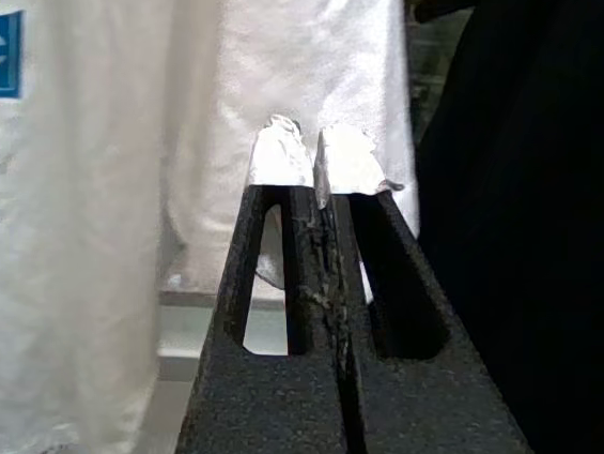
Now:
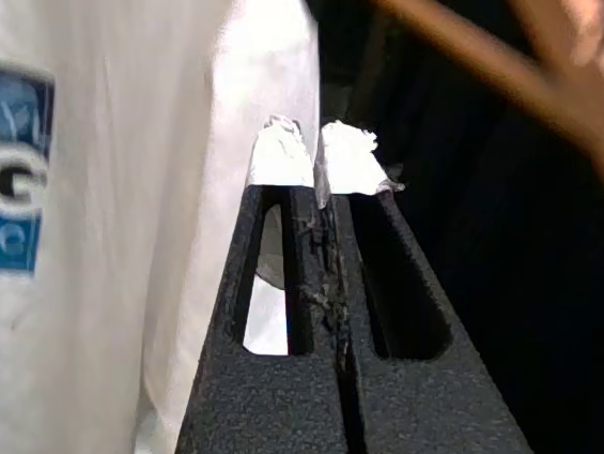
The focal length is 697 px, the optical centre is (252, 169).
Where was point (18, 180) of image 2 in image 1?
out of view
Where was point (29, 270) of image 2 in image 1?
[14, 91]
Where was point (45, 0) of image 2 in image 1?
out of view
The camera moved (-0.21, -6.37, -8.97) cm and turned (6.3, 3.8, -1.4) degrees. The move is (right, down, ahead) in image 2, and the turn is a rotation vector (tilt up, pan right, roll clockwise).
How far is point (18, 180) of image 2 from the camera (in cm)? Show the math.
Same point in image 1: out of view, so can't triangulate
Estimated depth ~ 38.7 cm
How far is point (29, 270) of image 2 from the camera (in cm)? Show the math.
Same point in image 1: (14, 91)
Lens distortion: small
Without the rotation = (14, 91) rotated by (-6.3, -3.8, 1.4) degrees = (-36, 161)
Shift in y = 161 - 270 = -109 px
Pixels from centre = 161 - 169 = -8 px
Depth = (focal length * move down - pixels from centre * move ahead) / shift = (697 * (-6.37) - (-8) * (-8.97)) / (-109) = (-4439.89 - 71.76) / (-109) = -4511.65 / (-109) = 41.4 cm
